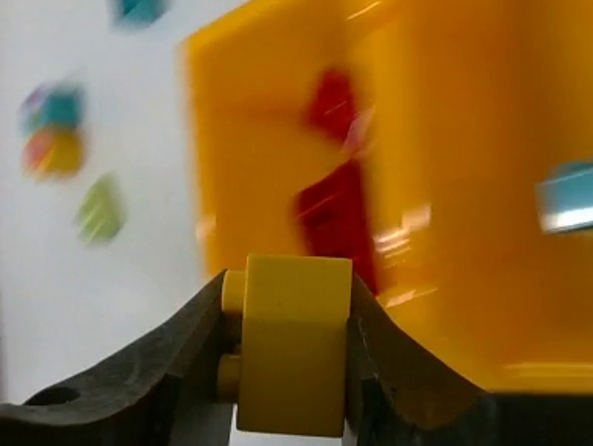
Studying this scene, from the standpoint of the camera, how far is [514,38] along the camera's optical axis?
0.244 metres

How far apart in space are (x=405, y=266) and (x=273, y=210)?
12.2 centimetres

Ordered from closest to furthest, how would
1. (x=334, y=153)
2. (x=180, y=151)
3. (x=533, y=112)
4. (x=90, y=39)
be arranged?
1. (x=533, y=112)
2. (x=334, y=153)
3. (x=180, y=151)
4. (x=90, y=39)

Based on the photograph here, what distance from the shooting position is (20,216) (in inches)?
27.19

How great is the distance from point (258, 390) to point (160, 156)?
363mm

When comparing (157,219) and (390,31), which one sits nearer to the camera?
(390,31)

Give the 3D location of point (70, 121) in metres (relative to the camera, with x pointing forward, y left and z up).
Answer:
(0.561, 0.207, 0.093)

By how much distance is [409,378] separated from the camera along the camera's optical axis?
0.272ft

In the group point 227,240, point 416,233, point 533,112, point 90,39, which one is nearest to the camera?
point 416,233

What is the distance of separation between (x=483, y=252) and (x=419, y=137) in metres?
0.049

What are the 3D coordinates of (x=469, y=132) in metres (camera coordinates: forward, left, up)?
(0.218, -0.062, 0.033)

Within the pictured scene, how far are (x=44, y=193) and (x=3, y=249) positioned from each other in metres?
0.153

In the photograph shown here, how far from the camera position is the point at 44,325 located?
65.1 centimetres

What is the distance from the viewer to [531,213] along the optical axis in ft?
0.778

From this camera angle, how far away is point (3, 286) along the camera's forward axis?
29.42 inches

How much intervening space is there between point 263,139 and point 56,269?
0.391 m

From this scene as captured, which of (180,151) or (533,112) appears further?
(180,151)

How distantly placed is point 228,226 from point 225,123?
5.0 cm

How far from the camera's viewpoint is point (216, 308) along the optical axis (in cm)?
11.9

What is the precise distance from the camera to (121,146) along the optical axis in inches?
20.01

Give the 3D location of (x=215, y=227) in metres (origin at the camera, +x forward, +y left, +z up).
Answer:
(0.289, 0.038, -0.002)

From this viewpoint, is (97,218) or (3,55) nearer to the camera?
(97,218)

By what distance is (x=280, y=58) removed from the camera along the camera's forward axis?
300 millimetres
